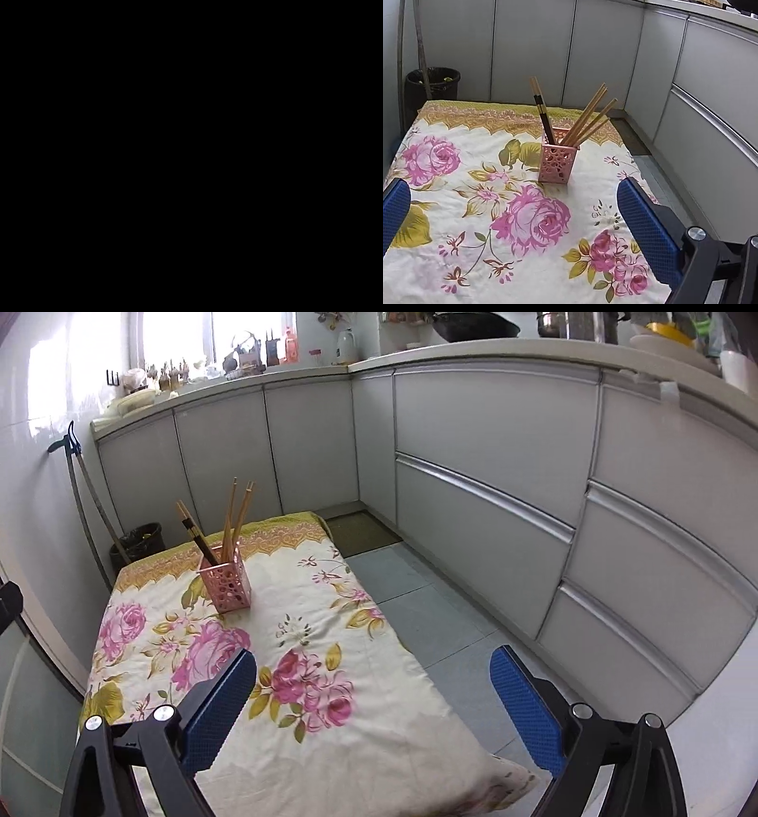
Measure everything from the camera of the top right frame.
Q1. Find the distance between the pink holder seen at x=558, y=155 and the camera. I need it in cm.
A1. 52.4 cm.

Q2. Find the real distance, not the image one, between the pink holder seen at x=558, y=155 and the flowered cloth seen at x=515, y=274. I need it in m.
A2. 0.253 m.

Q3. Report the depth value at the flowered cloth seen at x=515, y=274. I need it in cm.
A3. 36.5 cm.

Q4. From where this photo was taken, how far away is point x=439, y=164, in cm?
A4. 51.9 cm.

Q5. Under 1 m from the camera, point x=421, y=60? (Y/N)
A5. Y.

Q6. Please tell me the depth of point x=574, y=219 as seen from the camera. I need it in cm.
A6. 48.9 cm.

